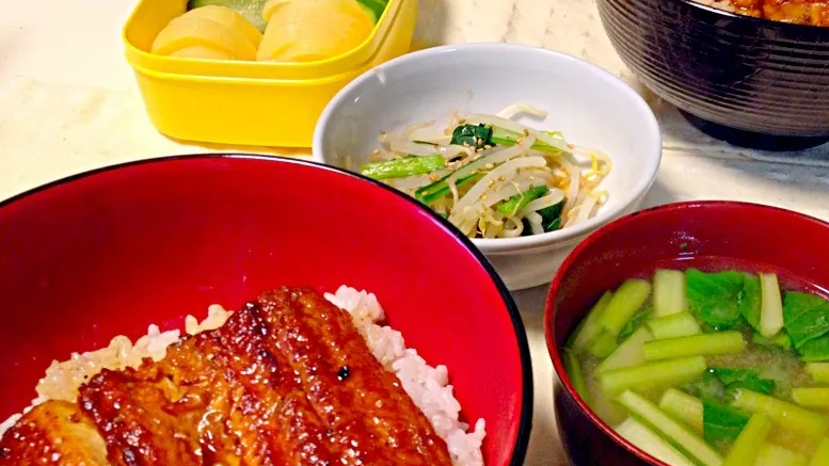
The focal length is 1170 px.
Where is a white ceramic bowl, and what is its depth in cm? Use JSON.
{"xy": [492, 92], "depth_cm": 46.1}
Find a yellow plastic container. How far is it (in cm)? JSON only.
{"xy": [262, 83], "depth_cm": 43.8}
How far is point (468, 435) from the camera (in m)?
0.326
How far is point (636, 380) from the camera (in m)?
0.338
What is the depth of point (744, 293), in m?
0.357
